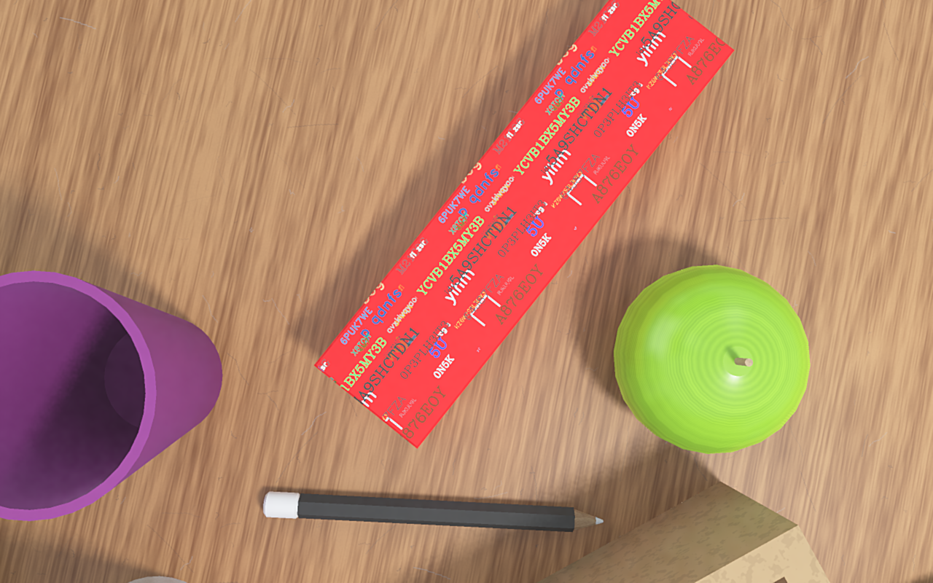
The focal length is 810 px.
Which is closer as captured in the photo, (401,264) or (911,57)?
(401,264)

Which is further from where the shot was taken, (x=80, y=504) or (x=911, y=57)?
(x=911, y=57)

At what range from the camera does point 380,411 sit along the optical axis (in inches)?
11.50

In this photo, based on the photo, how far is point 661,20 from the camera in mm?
301

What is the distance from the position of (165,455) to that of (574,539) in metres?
0.167

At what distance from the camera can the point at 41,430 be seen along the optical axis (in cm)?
27.4

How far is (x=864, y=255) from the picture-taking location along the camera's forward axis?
33.2cm

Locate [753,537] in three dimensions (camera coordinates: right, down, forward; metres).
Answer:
(0.091, 0.078, 0.260)

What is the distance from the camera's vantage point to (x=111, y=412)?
318 millimetres

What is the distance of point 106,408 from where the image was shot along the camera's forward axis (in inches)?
12.49

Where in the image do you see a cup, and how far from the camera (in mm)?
(90, 390), 312 mm

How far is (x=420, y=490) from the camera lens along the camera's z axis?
0.325 meters

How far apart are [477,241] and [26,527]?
0.697 ft

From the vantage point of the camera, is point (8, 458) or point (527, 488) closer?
point (8, 458)

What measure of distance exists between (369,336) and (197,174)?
105mm

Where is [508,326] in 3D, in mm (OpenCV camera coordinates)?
(15, 13, 294)

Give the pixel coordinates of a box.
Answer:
(522,212)

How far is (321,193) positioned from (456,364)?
0.094 meters

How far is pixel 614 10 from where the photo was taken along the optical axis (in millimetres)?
301
